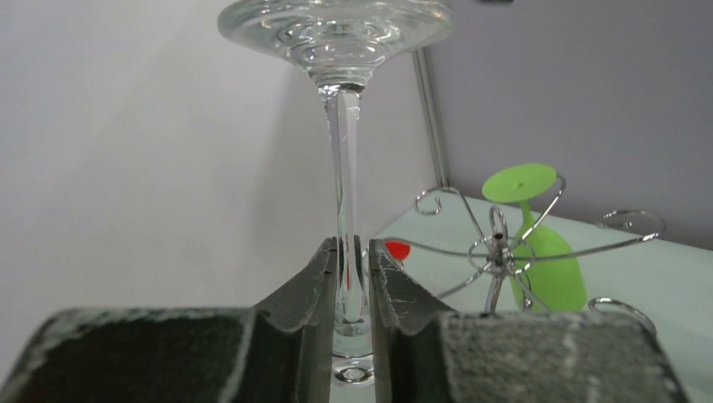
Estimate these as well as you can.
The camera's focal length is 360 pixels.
sensor-to-stem at 343,168 distance: 4.5 inches
point 168,53 camera range: 23.0 inches
point 388,167 depth estimate: 38.2 inches
point 105,49 camera depth: 20.9 inches
nearer item, point 482,295 vs point 492,193: point 492,193
point 158,145 depth from viewpoint: 23.7 inches
the stem at 343,168 to point 388,167 dist: 34.1 inches
true distance point 492,193 to point 158,145: 21.0 inches
